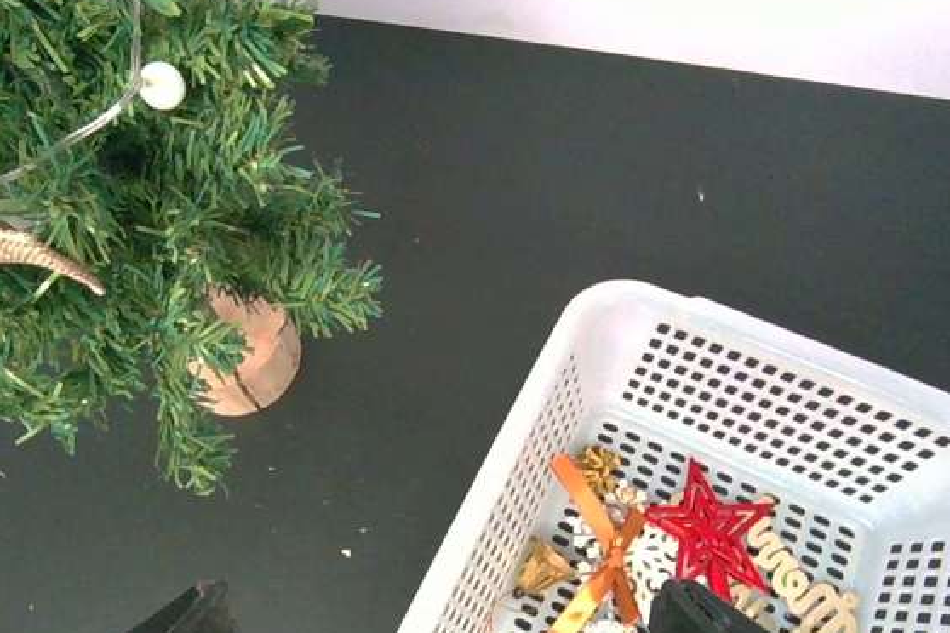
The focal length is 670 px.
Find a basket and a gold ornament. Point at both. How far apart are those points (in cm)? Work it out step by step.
Basket: at (668, 378), depth ≈ 41.2 cm
Gold ornament: at (596, 460), depth ≈ 43.6 cm
Offset across the image ≈ 6.6 cm
Depth offset = 43.6 - 41.2 = 2.4 cm
Distance = √(offset across the image² + depth offset²) = √(6.6² + 2.4²) = 7.0 cm
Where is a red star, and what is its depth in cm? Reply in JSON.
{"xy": [710, 528], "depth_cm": 41.2}
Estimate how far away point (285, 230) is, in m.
0.29
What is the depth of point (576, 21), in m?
0.57
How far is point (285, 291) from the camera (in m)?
0.30
